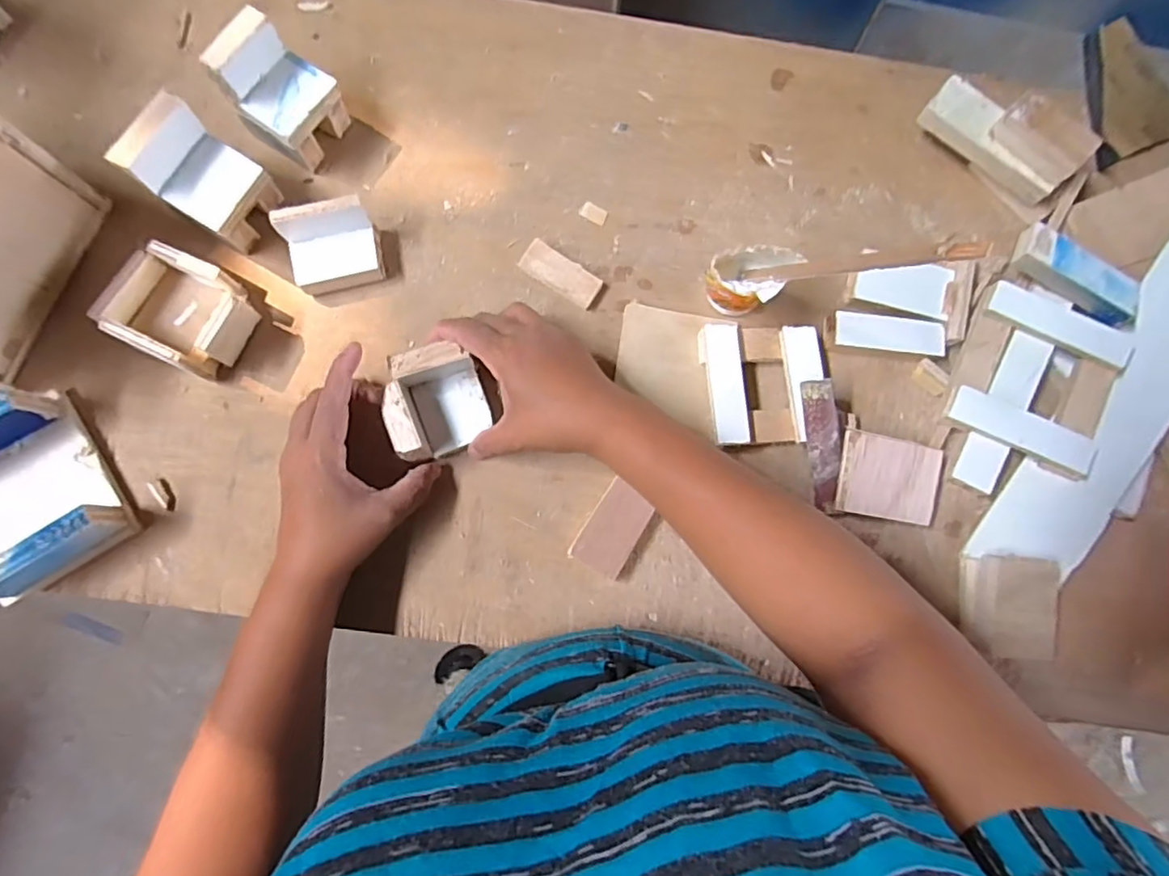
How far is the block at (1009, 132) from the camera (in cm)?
47.1
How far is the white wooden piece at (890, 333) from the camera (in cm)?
46.4
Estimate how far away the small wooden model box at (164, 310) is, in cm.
42.0
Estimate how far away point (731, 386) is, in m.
0.439
